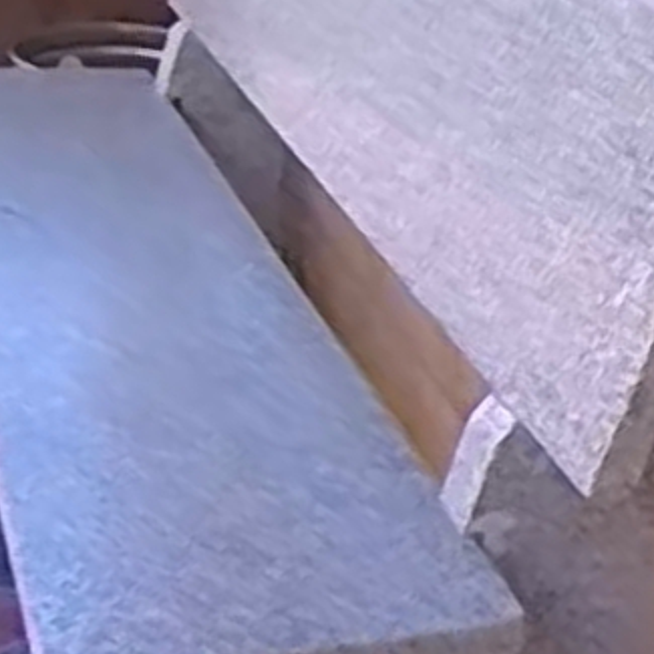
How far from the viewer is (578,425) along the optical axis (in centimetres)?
100.4

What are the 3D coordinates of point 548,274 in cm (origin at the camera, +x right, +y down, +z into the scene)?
(16.0, -3.8, 108.2)

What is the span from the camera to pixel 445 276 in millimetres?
1234

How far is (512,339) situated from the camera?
1106 mm

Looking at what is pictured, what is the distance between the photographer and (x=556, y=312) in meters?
1.05

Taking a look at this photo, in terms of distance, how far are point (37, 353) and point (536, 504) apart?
46.8 centimetres

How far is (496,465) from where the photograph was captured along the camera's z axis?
1.09 meters

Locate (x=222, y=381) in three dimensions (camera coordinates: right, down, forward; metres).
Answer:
(-0.086, 0.045, 1.284)

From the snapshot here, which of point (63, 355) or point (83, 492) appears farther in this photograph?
point (63, 355)

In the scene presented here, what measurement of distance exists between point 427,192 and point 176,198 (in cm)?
57.6

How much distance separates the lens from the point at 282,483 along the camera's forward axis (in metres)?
1.16

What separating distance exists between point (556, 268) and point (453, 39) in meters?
0.34

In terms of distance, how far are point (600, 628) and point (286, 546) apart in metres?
0.27

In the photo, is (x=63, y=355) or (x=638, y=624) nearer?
(x=638, y=624)

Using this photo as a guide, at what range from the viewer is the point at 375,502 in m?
1.15

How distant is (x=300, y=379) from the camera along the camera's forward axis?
130.9cm

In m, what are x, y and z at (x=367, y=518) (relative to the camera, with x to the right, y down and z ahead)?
(0.031, 0.141, 1.124)

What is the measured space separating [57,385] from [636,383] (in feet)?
1.69

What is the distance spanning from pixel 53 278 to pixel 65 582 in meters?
0.59

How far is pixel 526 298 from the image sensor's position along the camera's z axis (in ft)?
3.62
